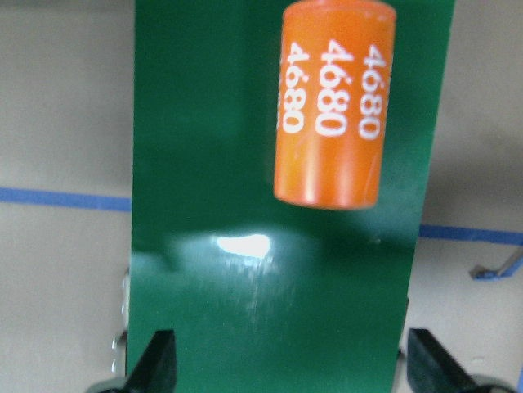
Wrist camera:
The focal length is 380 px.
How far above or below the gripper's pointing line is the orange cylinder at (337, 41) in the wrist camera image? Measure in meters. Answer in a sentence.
From the hand camera's perspective, the orange cylinder at (337, 41) is offset from the gripper centerline by 0.117 metres up.
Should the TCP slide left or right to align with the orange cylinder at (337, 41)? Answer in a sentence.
To center on the orange cylinder at (337, 41), the arm must translate right.
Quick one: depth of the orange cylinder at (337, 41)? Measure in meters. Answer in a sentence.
From the viewpoint of this photo, the orange cylinder at (337, 41) is 0.140 metres away.
